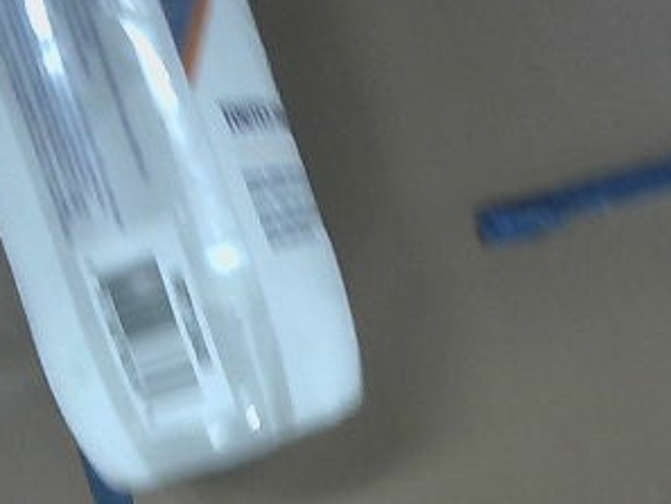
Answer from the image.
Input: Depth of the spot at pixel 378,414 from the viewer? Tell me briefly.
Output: 305 millimeters, roughly.
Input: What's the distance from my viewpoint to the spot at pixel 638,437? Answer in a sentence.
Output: It's roughly 305 millimeters from the lens.
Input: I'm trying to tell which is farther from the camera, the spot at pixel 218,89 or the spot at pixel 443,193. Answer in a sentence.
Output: The farther one is the spot at pixel 443,193.
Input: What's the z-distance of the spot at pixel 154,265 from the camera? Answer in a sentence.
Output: The spot at pixel 154,265 sits about 233 millimeters away.
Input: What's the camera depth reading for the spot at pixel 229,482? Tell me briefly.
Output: Maybe 304 millimeters.
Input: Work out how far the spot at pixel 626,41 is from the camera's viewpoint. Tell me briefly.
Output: Roughly 311 millimeters from the viewpoint.
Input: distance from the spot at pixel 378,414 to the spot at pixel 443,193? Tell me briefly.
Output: roughly 68 millimeters
